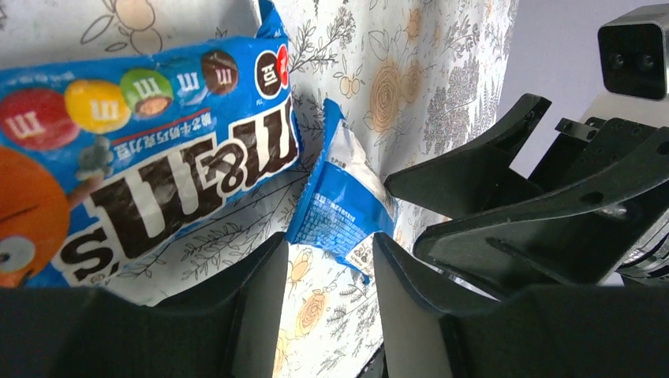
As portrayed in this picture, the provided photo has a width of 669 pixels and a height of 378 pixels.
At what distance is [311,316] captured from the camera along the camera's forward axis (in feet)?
0.675

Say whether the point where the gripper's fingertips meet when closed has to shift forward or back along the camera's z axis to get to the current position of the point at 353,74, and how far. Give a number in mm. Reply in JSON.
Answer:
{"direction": "forward", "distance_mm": 31}

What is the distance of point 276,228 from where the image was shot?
6.27 inches

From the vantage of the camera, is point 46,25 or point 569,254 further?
point 569,254

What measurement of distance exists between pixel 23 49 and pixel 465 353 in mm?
107

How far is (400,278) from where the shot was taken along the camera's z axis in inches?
3.60

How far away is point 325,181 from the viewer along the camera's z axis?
144mm

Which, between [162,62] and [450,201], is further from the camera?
[450,201]

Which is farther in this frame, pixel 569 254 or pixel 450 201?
pixel 450 201

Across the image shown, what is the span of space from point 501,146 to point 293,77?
15.5 cm

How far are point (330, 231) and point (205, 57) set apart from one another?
9.1cm

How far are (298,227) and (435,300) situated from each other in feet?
0.252

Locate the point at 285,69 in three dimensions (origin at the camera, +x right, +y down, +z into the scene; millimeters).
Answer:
(-17, -40, 111)

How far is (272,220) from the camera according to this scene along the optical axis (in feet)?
0.511

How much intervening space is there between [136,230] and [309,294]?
0.131 metres

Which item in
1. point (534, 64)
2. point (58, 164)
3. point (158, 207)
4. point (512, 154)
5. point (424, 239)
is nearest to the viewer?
point (58, 164)

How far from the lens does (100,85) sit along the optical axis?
6.7 cm

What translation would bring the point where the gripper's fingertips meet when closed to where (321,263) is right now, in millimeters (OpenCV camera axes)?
(-6, 23, 51)

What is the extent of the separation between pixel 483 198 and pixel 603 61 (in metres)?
0.108

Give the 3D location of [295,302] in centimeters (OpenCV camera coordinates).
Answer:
(-2.3, 6.1, 18.8)

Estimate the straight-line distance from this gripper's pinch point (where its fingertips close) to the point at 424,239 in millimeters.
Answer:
46

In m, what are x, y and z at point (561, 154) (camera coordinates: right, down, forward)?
(0.146, -0.025, 0.218)

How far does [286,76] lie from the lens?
0.374 feet

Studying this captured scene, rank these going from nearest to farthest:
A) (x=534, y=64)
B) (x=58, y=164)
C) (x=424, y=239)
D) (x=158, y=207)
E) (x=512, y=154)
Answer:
(x=58, y=164) → (x=158, y=207) → (x=424, y=239) → (x=512, y=154) → (x=534, y=64)

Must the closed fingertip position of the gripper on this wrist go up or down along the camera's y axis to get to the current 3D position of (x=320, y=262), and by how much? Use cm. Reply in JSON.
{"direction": "down", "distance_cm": 2.2}

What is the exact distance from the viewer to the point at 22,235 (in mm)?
63

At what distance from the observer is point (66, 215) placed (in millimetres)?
68
